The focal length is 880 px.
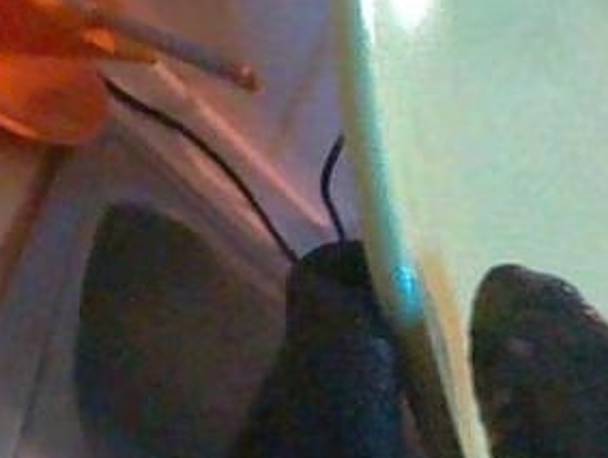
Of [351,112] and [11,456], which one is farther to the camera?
[11,456]

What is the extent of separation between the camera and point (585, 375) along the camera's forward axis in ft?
0.236

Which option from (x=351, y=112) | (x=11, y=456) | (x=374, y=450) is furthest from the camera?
(x=11, y=456)

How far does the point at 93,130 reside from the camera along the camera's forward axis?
1.435 ft

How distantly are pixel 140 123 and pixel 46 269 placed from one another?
25.9 centimetres

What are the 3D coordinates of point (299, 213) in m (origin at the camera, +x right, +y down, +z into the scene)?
(-0.002, -0.009, 0.628)

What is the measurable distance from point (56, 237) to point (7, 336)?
8.3cm

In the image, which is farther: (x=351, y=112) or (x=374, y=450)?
(x=351, y=112)

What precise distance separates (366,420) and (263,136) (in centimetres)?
55.3

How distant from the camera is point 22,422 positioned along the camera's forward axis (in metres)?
0.242

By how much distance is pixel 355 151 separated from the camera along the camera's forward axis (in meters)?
0.089

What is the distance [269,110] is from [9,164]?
0.901ft

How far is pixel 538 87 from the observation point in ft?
0.536

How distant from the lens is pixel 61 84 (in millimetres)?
433

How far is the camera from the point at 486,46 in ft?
0.486

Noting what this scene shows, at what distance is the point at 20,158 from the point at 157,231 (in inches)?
3.62

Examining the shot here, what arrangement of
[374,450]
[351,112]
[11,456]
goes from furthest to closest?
[11,456] → [351,112] → [374,450]

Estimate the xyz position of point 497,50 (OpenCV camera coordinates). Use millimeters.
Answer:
(34, -31, 151)

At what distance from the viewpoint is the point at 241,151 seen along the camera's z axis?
2.016ft

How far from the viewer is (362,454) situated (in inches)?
2.60

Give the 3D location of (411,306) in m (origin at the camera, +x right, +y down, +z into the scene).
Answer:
(0.011, 0.008, 0.088)
